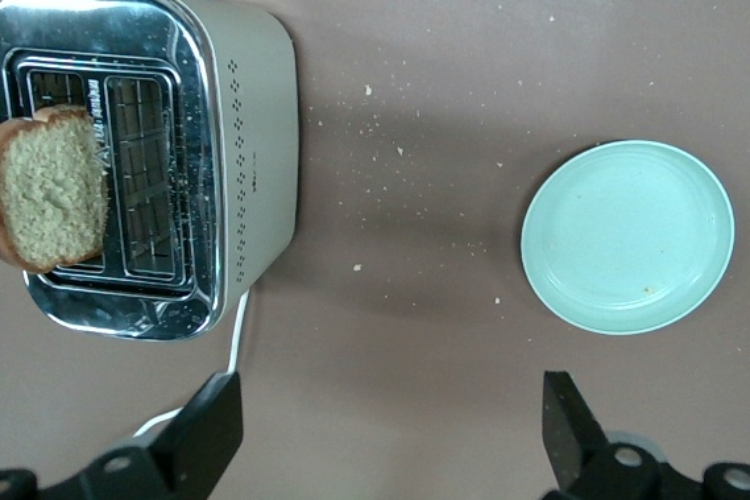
Is more or less of the mint-green plate @ (628, 235) found on the photo's left half than on its right half? Return JSON. -> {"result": "less"}
Relative to the gripper in the camera image, which side does the toaster occupy, left or right? Return JSON. -> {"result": "left"}
If a crop mistakenly cut the toaster out of the photo, which half was kept, left or right? Return JSON. -> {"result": "right"}
